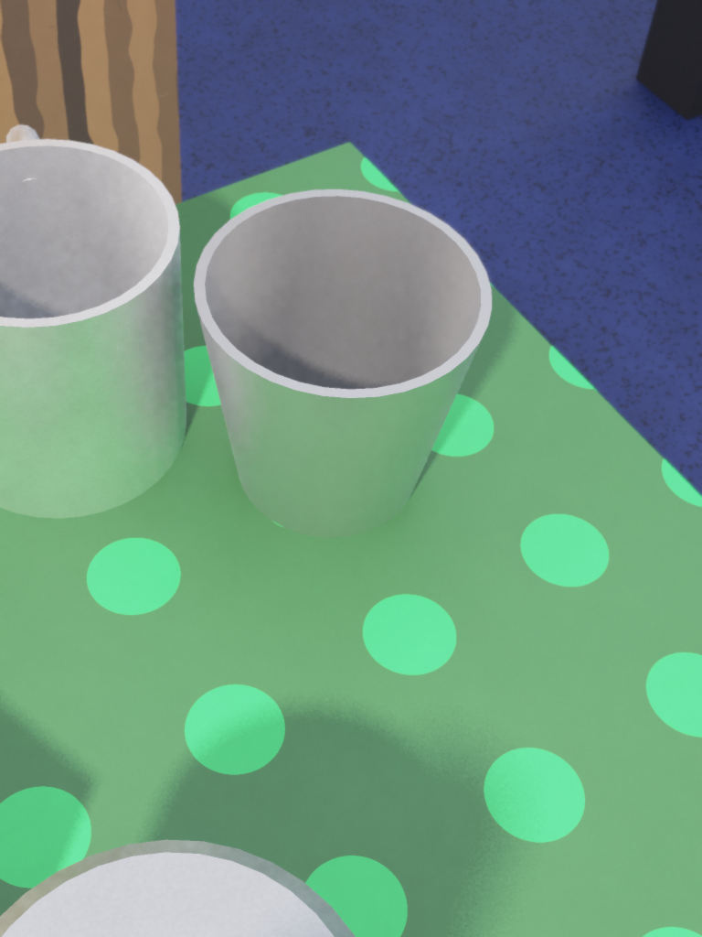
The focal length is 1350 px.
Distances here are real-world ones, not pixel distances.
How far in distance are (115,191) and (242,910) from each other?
0.781 feet

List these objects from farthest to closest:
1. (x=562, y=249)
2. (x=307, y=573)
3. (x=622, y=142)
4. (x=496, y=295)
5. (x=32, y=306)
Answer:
(x=622, y=142) > (x=562, y=249) > (x=496, y=295) > (x=32, y=306) > (x=307, y=573)

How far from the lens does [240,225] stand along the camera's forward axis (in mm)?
382

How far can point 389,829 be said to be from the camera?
0.35 metres

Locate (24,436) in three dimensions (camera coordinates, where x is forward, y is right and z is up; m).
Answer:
(0.378, -0.092, 0.009)

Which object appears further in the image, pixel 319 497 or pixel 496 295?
pixel 496 295

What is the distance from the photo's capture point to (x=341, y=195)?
1.288 ft

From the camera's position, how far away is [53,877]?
0.23 meters

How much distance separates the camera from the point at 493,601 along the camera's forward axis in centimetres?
40.1

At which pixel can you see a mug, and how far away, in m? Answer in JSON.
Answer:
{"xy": [97, 363], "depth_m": 0.362}

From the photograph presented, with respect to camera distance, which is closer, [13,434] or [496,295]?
[13,434]

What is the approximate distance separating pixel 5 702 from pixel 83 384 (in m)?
0.09

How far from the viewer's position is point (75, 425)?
377mm

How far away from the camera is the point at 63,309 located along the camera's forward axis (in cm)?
44.2

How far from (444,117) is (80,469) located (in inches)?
66.60

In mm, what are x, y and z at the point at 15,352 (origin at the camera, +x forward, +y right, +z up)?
(352, -88, 30)

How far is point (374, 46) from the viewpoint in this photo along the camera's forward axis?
2.09 m

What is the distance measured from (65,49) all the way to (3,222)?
0.26 metres
